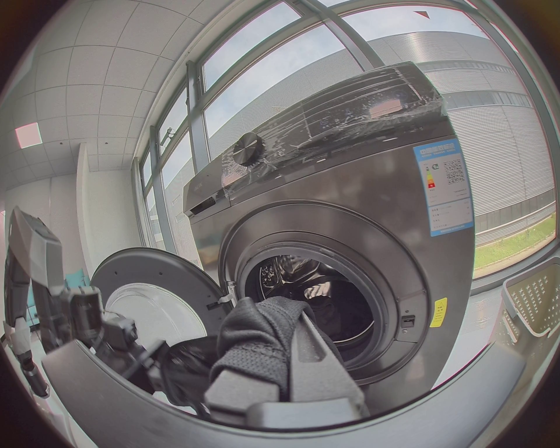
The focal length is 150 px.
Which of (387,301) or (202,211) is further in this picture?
(202,211)

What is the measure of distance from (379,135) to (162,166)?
9.688ft

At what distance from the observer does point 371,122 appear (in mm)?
145

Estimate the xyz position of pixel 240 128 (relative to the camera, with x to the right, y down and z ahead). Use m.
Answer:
(-0.324, -0.789, 1.114)

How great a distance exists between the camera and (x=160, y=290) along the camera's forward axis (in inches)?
11.46

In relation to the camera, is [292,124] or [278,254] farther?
[278,254]

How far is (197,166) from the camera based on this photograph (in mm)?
1239

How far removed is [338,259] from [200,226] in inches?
13.78

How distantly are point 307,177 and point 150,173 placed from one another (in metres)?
3.568

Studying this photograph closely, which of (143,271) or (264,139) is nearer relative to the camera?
(264,139)

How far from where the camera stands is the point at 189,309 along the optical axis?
30.8cm

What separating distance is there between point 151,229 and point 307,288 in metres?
3.733

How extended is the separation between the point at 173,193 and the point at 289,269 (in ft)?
7.215

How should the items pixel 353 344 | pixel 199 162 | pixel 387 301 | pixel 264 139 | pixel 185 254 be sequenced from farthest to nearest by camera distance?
pixel 185 254
pixel 199 162
pixel 353 344
pixel 264 139
pixel 387 301

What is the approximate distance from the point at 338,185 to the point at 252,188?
0.474ft

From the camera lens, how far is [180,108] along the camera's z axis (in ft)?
5.189

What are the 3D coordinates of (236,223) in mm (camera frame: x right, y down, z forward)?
(-89, 2, 304)

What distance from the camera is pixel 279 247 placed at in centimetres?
25.7

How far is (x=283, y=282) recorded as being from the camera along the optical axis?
641 mm

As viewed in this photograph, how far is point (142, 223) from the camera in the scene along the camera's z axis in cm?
266.5

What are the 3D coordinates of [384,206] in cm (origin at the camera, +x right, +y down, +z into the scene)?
(13.0, -2.1, 16.5)

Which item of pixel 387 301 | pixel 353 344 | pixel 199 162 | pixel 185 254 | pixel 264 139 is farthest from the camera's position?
pixel 185 254

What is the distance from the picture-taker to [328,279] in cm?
52.2
